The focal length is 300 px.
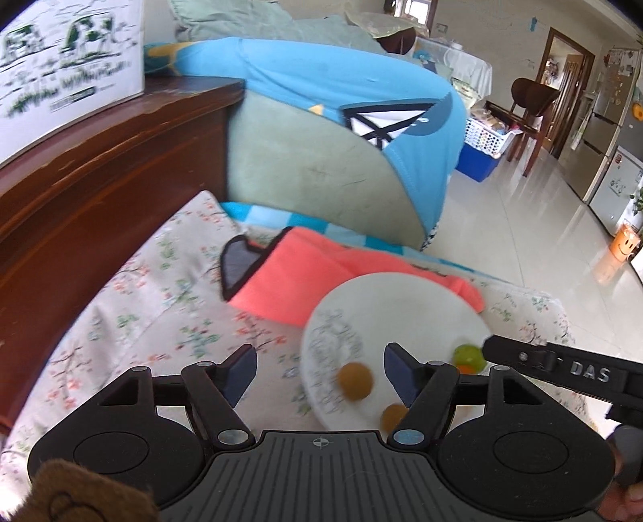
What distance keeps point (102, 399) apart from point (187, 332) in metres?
0.206

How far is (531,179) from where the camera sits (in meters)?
1.944

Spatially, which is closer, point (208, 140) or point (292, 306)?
point (292, 306)

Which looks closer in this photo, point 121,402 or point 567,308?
point 121,402

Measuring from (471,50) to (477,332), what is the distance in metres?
4.626

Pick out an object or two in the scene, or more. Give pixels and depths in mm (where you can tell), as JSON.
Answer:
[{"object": "coral towel", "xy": [289, 281], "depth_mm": 289}, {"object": "blue-and-green pillow", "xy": [342, 132], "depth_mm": 341}, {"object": "white printed box", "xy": [68, 60]}, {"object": "white plate", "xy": [398, 301], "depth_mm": 304}, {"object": "tiled floor", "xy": [523, 241], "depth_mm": 1166}, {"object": "green fruit", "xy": [467, 355], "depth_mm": 248}]

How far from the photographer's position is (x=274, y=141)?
37.9 cm

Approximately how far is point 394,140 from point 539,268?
3.645 ft

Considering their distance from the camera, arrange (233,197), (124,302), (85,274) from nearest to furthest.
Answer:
1. (85,274)
2. (124,302)
3. (233,197)

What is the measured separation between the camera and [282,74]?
0.311 meters

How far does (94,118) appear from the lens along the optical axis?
7.47 inches

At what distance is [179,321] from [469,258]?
3.224ft

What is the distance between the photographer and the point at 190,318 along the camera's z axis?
0.272 meters

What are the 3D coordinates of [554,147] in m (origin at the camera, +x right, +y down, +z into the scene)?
(3.415, -1.921, 3.103)

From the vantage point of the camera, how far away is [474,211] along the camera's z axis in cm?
125.6

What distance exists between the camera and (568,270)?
1.109 m

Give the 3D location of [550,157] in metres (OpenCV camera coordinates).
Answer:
(3.153, -1.664, 3.008)

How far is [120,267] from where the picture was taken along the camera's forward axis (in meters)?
0.261
